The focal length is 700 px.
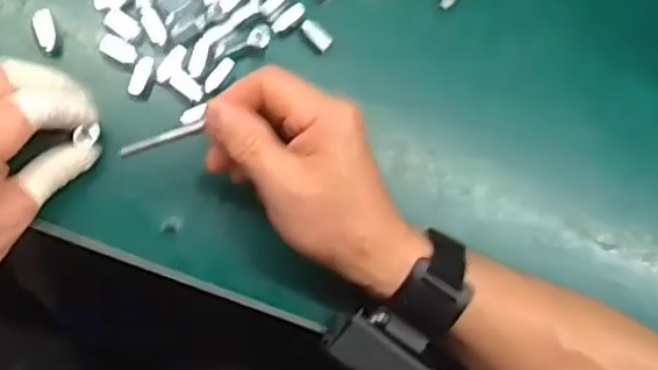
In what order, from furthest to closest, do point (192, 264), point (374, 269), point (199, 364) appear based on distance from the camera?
point (199, 364)
point (192, 264)
point (374, 269)

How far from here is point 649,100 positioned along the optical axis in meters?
0.474

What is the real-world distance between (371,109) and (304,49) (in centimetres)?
5.8

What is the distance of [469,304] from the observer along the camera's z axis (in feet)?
1.222

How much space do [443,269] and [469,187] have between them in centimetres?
8.9

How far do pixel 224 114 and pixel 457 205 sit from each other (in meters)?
0.165

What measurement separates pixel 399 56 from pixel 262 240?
0.147m

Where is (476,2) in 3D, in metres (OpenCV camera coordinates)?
(0.097, -0.120, 0.461)

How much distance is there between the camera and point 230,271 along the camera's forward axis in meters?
0.421

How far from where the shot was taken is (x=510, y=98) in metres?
0.456

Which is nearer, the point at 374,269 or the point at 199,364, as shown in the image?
the point at 374,269

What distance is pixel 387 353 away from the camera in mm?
390

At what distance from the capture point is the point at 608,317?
40.0 cm

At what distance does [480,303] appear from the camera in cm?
37.2

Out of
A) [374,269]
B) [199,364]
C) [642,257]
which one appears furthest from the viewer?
[199,364]

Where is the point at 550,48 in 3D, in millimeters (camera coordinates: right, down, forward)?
(147, -90, 462)

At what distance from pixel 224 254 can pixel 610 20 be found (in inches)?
11.93

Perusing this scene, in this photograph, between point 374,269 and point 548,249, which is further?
point 548,249

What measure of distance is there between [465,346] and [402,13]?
8.43 inches

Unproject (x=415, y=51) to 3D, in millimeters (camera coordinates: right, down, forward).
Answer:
(56, -86, 453)

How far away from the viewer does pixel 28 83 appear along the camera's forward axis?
37.1 cm

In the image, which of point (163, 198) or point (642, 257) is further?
point (642, 257)

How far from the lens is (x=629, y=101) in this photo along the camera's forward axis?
1.542 ft
